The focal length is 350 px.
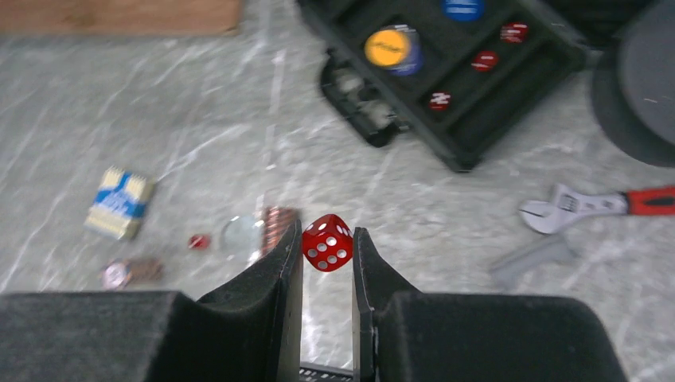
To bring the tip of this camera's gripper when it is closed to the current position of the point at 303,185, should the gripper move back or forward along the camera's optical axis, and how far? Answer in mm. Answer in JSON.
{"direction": "forward", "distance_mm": 333}

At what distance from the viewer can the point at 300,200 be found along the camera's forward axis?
48.1 centimetres

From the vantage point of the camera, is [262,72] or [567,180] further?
[262,72]

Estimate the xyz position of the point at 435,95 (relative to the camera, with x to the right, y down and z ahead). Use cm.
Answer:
(11.5, -11.8, 43.2)

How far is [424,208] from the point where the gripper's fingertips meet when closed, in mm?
332

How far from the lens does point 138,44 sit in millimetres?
538

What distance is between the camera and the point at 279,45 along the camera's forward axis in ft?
1.680

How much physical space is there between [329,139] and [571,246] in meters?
0.343

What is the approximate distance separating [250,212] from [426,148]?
0.260 metres

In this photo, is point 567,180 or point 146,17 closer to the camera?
point 567,180

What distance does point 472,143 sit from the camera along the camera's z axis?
1.426 ft

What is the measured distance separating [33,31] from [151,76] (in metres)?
0.218

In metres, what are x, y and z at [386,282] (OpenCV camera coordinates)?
(0.011, 0.023, 0.085)

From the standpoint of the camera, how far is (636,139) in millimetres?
426

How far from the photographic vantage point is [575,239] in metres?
0.435

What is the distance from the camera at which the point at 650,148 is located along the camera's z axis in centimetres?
41.8

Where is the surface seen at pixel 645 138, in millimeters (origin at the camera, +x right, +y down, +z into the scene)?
(366, -61, 413)

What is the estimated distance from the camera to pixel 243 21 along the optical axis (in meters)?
0.523

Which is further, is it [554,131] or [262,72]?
[262,72]

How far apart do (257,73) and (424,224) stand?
1.064 feet

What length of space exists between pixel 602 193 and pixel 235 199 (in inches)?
19.28

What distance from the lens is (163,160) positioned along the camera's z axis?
1.674 feet

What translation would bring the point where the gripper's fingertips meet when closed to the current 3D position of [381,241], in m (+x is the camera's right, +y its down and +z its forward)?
(0.056, 0.051, 0.313)

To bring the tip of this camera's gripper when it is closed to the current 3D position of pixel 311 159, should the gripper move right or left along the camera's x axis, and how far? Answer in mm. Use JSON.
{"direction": "left", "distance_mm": 39}

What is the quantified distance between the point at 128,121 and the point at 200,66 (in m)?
0.140
